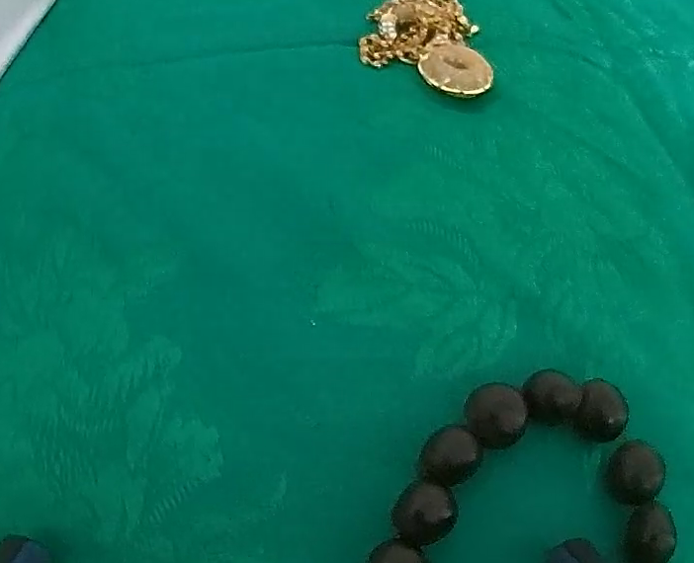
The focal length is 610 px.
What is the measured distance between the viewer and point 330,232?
13.6 cm

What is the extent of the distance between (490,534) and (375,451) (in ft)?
0.09

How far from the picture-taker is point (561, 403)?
0.369ft

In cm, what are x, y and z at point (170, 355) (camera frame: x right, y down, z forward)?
(-3.5, 1.4, 11.7)

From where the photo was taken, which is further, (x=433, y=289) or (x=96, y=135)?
(x=96, y=135)

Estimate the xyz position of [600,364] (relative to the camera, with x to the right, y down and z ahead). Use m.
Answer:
(0.055, 0.016, 0.123)

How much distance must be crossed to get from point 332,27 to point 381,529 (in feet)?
0.48

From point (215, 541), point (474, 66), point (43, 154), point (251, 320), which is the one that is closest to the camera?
point (215, 541)

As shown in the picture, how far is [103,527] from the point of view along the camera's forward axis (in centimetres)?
9.7

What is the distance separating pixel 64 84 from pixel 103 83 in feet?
0.04

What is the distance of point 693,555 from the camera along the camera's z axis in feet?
0.33

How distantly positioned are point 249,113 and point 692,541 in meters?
0.15

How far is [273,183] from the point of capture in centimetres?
14.4

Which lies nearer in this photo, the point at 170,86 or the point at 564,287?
the point at 564,287

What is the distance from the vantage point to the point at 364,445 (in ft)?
0.36

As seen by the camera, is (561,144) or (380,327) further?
(561,144)

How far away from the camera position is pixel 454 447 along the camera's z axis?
10.5 cm

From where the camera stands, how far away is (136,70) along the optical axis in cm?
16.7

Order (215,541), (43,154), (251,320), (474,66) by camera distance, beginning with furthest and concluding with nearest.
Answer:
(474,66) → (43,154) → (251,320) → (215,541)

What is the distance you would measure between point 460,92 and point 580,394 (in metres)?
0.09

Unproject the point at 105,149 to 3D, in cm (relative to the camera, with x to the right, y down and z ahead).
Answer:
(-6.2, -3.6, 14.8)

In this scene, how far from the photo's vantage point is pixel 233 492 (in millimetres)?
103
